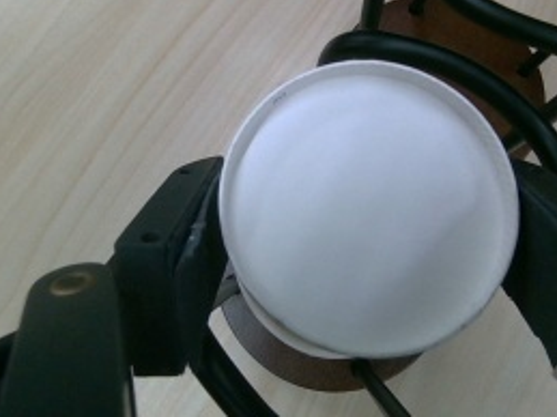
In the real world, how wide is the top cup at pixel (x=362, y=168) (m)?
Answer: 0.051
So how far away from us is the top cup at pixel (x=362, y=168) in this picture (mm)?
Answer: 81
